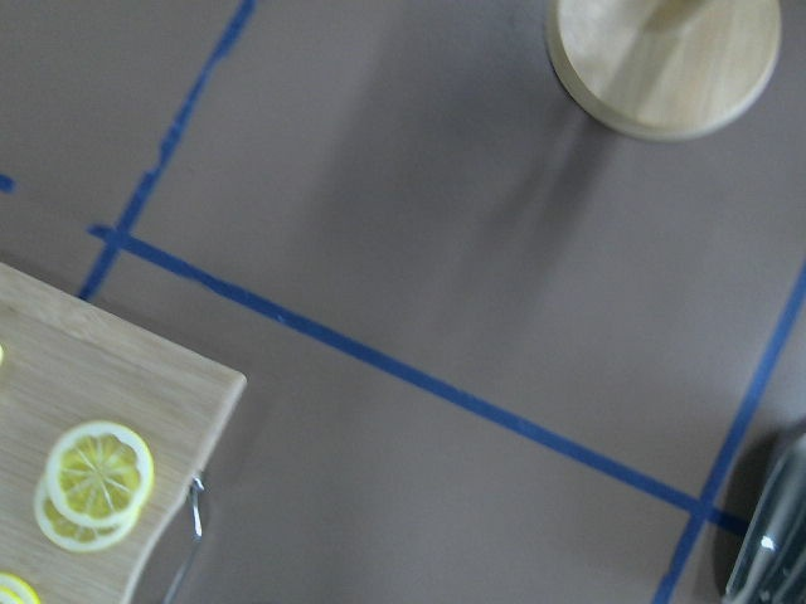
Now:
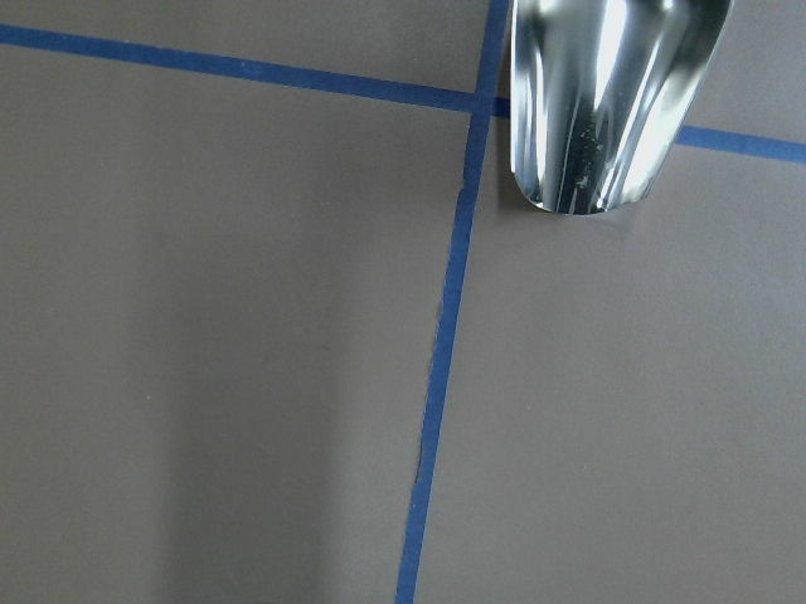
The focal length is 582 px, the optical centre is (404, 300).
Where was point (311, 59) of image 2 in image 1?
[578, 434]
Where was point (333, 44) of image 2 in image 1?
[598, 428]
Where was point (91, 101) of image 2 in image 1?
[390, 413]
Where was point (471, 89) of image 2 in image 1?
[697, 495]
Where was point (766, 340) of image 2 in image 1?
out of view
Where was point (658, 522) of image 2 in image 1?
out of view
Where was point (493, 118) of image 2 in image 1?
[706, 523]
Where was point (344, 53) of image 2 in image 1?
[605, 437]
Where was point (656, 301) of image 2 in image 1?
out of view
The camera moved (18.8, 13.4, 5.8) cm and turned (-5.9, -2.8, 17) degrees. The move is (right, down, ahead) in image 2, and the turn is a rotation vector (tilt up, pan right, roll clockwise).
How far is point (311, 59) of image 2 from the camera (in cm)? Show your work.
Same point in image 1: (578, 434)
Lens distortion: small
Corrected for the turn = (578, 434) rotated by (5.9, 2.8, -17) degrees = (630, 314)
Shift in x = 630 - 311 = 319 px
Pixels from centre = 630 - 404 = 226 px
Depth = (focal length * move right - pixels from centre * move ahead) / shift = (582 * 18.8 - 226 * 5.8) / 319 = (10941.6 - 1310.8) / 319 = 9630.8 / 319 = 30.2 cm
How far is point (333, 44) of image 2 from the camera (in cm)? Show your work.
Same point in image 1: (598, 428)
Lens distortion: small
Corrected for the turn = (598, 428) rotated by (5.9, 2.8, -17) degrees = (648, 303)
Shift in x = 648 - 333 = 315 px
Pixels from centre = 648 - 404 = 244 px
Depth = (focal length * move right - pixels from centre * move ahead) / shift = (582 * 18.8 - 244 * 5.8) / 315 = (10941.6 - 1415.2) / 315 = 9526.4 / 315 = 30.2 cm
